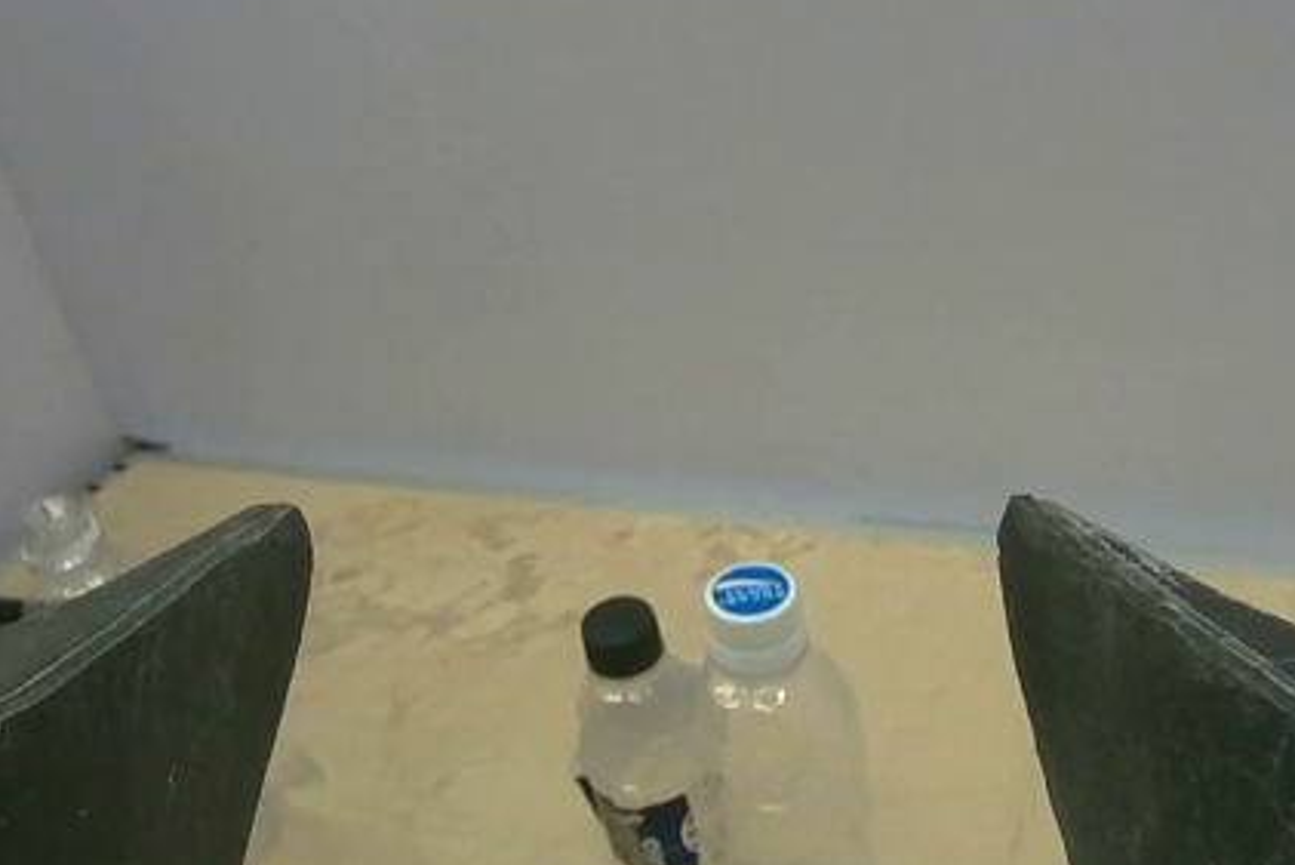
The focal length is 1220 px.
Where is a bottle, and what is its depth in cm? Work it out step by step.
Position in the image: (779, 795)
Edge pixels: (700, 820), (869, 808)
Span in pixels = √((869 − 700)² + (820 − 808)²) = 169 px
Physical span ≈ 5.7 cm
Depth = focal length × physical span ÷ span in pixels = 1220 × 5.7 ÷ 169 = 41.1 cm
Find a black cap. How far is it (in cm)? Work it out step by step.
Position in the image: (616, 632)
Edge pixels: (609, 602), (633, 675)
Span in pixels = √((633 − 609)² + (675 − 602)²) = 77 px
Physical span ≈ 3.0 cm
Depth = focal length × physical span ÷ span in pixels = 1220 × 3.0 ÷ 77 = 47.5 cm
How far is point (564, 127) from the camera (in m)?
0.712
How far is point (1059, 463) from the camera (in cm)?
69.6
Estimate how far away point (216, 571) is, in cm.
12.0
